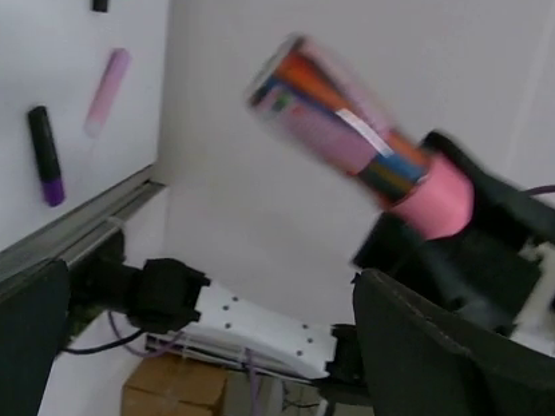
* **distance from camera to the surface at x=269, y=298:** 38.0 in
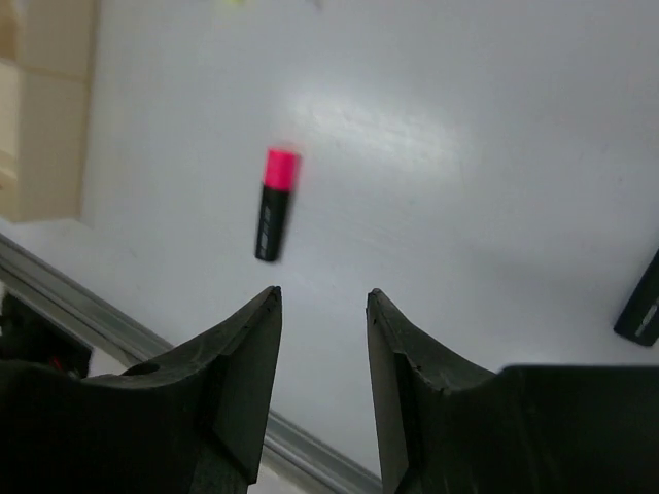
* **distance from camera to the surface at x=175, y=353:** 3.4 in
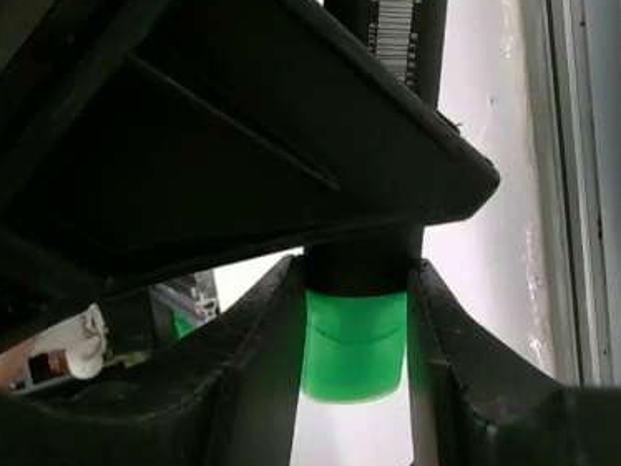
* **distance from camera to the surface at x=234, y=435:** 3.1 in
